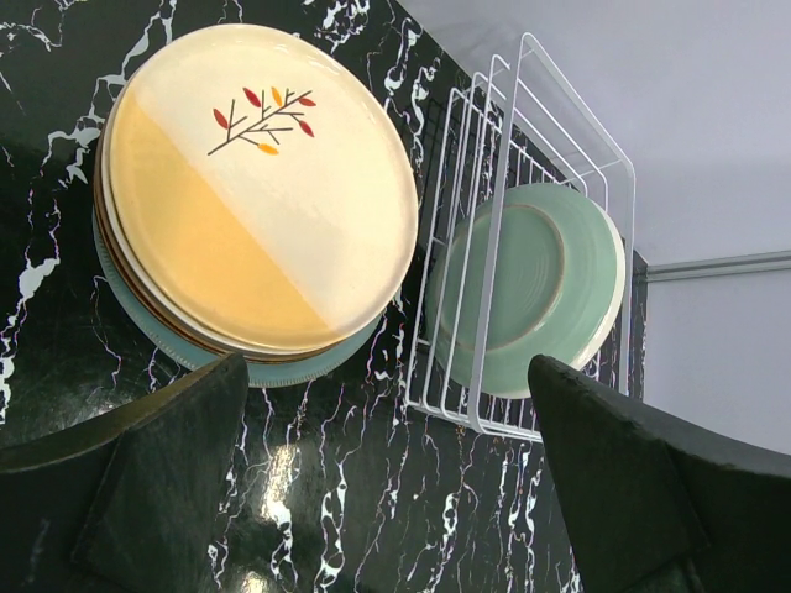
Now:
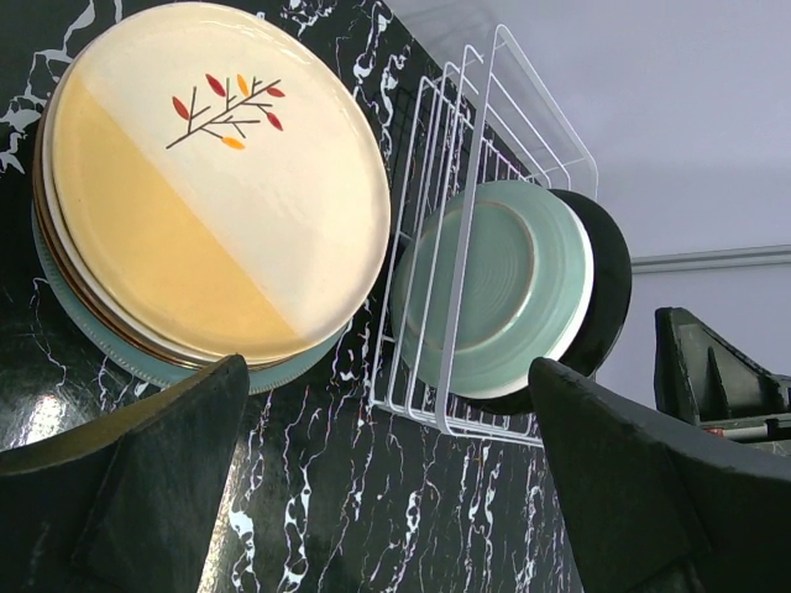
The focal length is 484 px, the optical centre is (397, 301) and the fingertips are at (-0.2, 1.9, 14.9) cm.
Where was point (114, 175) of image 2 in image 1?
[162, 179]
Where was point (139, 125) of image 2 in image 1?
[184, 134]
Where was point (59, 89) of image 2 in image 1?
[116, 105]
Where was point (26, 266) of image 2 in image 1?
[87, 265]
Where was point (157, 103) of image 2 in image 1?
[200, 114]
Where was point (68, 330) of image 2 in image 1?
[123, 323]
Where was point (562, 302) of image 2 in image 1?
[593, 301]
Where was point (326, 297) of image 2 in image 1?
[356, 292]
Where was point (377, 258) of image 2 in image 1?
[405, 257]
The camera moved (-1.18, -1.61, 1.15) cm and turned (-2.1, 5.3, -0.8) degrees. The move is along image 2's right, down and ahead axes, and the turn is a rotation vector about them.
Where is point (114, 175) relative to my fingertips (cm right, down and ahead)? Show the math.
Same point in image 1: (162, 179)
Lens distortion: small
Without the rotation = (162, 179) rotated by (2.1, -5.3, 0.8) degrees = (103, 149)
Parallax in y = 149 − 175 = -26 px
Pixels from centre = 149 − 301 = -152 px
Depth = (focal length × move down − pixels from centre × move ahead) / parallax = (484 × (-1.61) − (-152) × 1.15) / (-26) = (-779.24 − (-174.8)) / (-26) = -604.44 / (-26) = 23.2 cm
Right of the camera ≈ -13.8 cm
Down from the camera ≈ -6.1 cm
From the fingertips = (right, down, depth) − fingertips = (-13.8, -6.1, 23.2) − (-0.2, 1.9, 14.9) = (-13.6, -8.0, 8.3) cm
Between the fingers? no
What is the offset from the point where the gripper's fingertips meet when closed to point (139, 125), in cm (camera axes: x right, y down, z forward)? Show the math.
Same point in image 1: (184, 134)
Lens distortion: small
Without the rotation = (184, 134) rotated by (2.1, -5.3, 0.8) degrees = (127, 102)
Parallax in y = 102 − 125 = -23 px
Pixels from centre = 102 − 301 = -199 px
Depth = (focal length × move down − pixels from centre × move ahead) / parallax = (484 × (-1.61) − (-199) × 1.15) / (-23) = (-779.24 − (-228.85)) / (-23) = -550.39 / (-23) = 23.9 cm
Right of the camera ≈ -12.9 cm
Down from the camera ≈ -8.8 cm
From the fingertips = (right, down, depth) − fingertips = (-12.9, -8.8, 23.9) − (-0.2, 1.9, 14.9) = (-12.7, -10.7, 9.0) cm
Between the fingers? no
